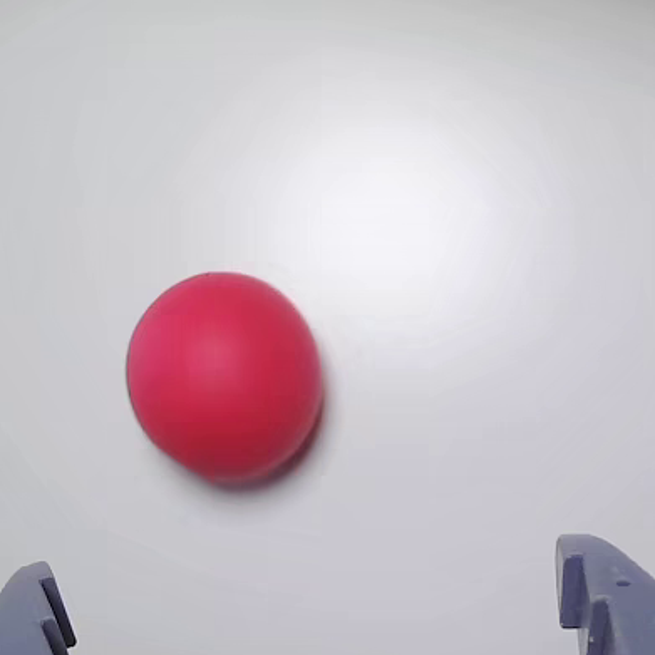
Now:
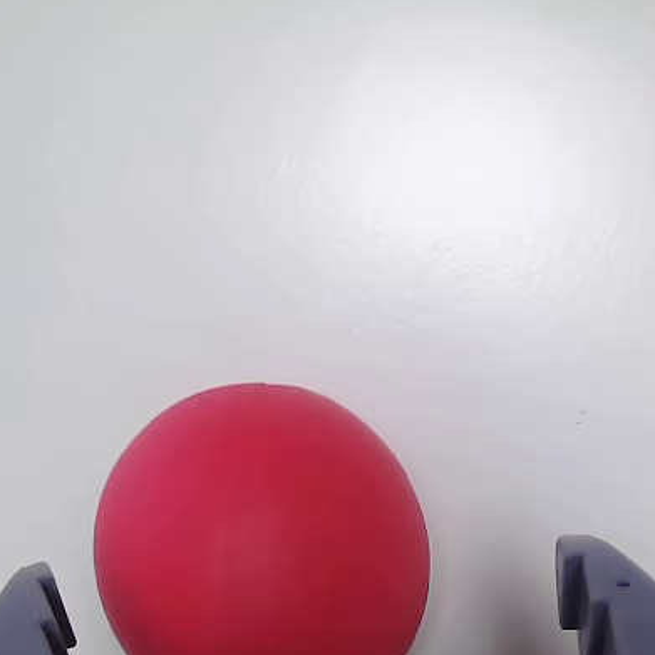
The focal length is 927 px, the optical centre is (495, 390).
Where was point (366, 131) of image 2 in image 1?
[263, 172]
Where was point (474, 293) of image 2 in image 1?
[338, 254]
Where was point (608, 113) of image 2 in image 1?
[407, 133]
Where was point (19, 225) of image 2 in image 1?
[56, 263]
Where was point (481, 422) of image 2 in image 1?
[352, 329]
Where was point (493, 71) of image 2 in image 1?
[334, 122]
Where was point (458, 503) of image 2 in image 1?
[345, 380]
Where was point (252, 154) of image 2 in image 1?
[197, 197]
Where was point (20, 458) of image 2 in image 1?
[70, 407]
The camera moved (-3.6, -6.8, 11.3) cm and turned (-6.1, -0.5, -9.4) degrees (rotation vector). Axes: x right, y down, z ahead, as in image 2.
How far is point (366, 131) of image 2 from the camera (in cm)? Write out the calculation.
Match in image 1: (263, 172)
Lens distortion: too large to triangulate
Depth by eye ~ 19.6 cm
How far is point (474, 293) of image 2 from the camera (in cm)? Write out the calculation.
Match in image 1: (338, 254)
Lens distortion: small
Corrected for the turn = (338, 254) rotated by (6.1, 0.5, 9.4) degrees = (376, 128)
Disparity in y = 128 - 293 = -165 px
Pixels from centre = 128 - 390 = -262 px
Depth = (focal length * move down - pixels from centre * move ahead) / disparity = (927 * (-6.8) - (-262) * 11.3) / (-165) = (-6303.6 - (-2960.6)) / (-165) = -3343 / (-165) = 20.3 cm
